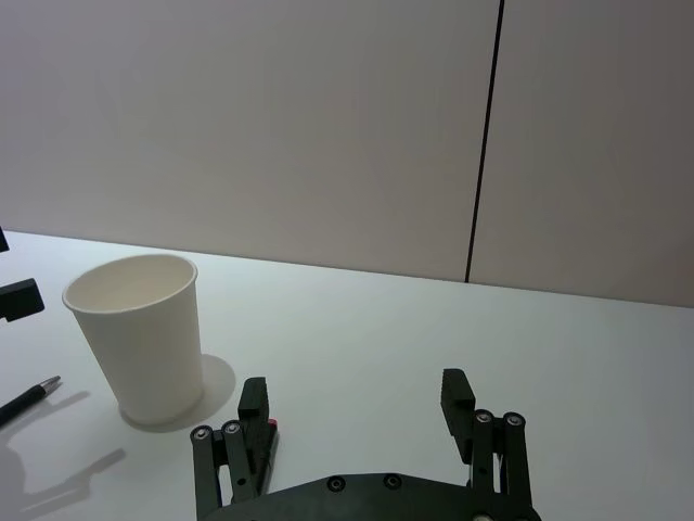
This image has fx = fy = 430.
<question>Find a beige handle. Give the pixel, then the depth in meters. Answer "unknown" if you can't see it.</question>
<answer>unknown</answer>
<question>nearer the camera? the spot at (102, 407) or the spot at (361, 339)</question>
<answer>spot at (102, 407)</answer>
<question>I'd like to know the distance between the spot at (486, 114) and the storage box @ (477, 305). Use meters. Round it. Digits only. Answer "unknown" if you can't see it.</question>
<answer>unknown</answer>
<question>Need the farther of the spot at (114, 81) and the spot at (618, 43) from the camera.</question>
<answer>spot at (114, 81)</answer>
